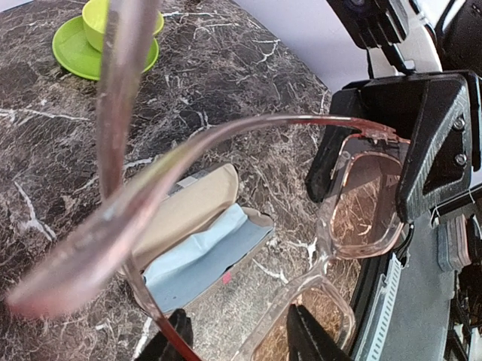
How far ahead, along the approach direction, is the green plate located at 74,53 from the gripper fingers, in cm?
23.9 centimeters
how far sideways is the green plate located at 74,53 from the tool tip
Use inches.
8.2 inches to the left
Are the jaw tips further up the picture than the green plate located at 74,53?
no
